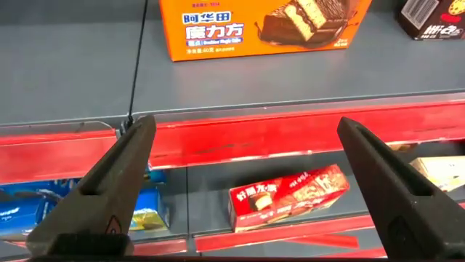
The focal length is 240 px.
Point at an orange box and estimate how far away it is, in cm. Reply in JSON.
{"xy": [215, 28], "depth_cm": 20.0}
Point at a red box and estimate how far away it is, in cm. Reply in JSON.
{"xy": [267, 201], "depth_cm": 43.9}
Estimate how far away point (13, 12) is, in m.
0.255
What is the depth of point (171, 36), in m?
0.198
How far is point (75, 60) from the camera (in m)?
0.217
